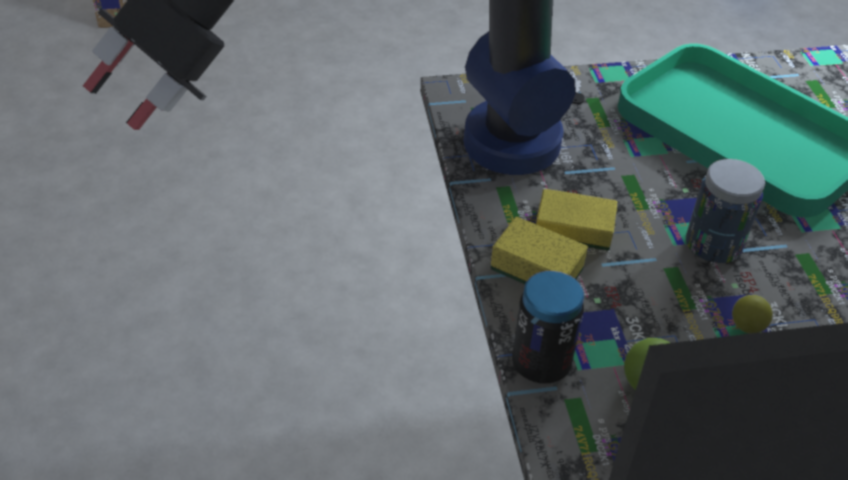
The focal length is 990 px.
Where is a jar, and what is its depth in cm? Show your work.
Position in the image: (725, 210)
Edge pixels: (708, 260), (741, 161)
Apparent size = sqrt((741 - 708)^2 + (260 - 161)^2) = 104 px
Real size: about 12.2 cm
Depth = focal length * real size / apparent size = 990 * 12.2 / 104 = 116.1 cm
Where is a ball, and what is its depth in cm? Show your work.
Position in the image: (752, 314)
Edge pixels: (738, 327), (765, 301)
Apparent size = sqrt((765 - 738)^2 + (327 - 301)^2) = 37 px
Real size: about 4.1 cm
Depth = focal length * real size / apparent size = 990 * 4.1 / 37 = 109.7 cm
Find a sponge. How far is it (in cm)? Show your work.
Position in the image: (578, 217)
Edge pixels: (538, 213), (613, 225)
Apparent size = sqrt((613 - 538)^2 + (225 - 213)^2) = 76 px
Real size: about 9.0 cm
Depth = focal length * real size / apparent size = 990 * 9.0 / 76 = 117.2 cm
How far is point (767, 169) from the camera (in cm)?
129.7
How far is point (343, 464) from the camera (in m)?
1.750
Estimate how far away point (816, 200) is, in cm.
121.8
